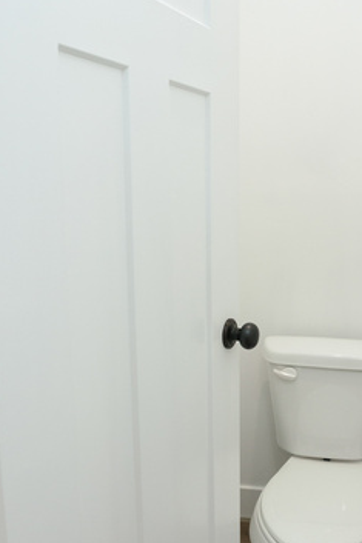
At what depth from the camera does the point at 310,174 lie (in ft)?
7.52

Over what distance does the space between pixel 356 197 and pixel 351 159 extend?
13 centimetres

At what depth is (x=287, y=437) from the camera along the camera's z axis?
2.15 m

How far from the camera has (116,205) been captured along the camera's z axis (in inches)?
41.5

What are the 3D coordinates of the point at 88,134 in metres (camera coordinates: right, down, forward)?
(-0.12, -0.19, 0.98)

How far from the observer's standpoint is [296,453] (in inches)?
84.1

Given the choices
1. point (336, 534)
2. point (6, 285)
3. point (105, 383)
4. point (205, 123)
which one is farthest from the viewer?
point (336, 534)

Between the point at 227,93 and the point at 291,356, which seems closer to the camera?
the point at 227,93

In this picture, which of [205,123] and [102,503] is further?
[205,123]

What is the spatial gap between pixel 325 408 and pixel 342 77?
3.48 feet

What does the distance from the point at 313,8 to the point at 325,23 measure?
63 mm

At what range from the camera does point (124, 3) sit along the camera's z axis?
1041 millimetres

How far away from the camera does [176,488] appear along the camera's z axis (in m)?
1.28

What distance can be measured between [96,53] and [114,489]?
0.65 meters

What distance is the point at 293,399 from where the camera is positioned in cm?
213

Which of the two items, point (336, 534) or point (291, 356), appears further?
point (291, 356)

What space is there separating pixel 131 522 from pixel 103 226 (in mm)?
488

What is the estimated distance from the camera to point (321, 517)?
1.70 m

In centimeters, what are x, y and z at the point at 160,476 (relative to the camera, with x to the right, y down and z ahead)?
(-3, 36, 122)

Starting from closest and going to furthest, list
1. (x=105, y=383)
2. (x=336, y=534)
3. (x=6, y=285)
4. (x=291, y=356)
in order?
(x=6, y=285) < (x=105, y=383) < (x=336, y=534) < (x=291, y=356)

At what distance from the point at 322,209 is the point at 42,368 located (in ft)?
5.17

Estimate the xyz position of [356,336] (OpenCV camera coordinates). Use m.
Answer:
(0.60, 0.22, 2.30)

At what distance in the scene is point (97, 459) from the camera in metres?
1.03
